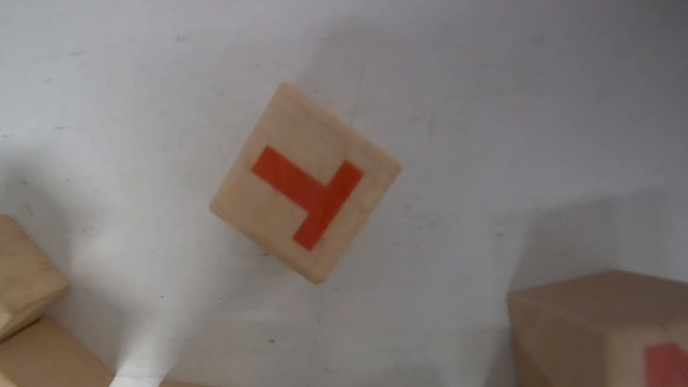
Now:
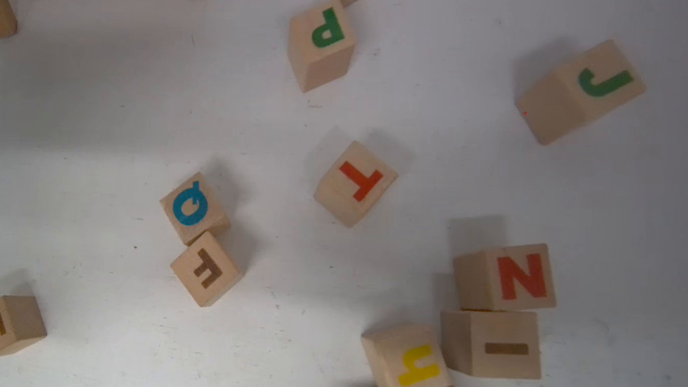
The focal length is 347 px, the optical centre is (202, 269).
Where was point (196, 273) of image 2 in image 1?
out of view
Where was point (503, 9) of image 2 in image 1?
out of view
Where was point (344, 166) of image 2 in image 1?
[263, 164]
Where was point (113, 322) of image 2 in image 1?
out of view
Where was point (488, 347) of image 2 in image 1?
out of view
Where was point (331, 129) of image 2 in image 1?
[238, 42]
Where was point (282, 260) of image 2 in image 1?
[180, 339]
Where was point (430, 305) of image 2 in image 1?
out of view
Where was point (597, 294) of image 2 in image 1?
out of view
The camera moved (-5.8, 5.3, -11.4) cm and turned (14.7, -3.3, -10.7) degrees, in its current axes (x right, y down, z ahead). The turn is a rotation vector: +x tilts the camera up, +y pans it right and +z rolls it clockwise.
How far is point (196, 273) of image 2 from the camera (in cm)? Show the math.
Same point in image 1: out of view, so can't triangulate
Depth ≈ 19.7 cm
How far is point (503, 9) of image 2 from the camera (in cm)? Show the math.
Same point in image 1: out of view, so can't triangulate
Depth ≈ 20.8 cm
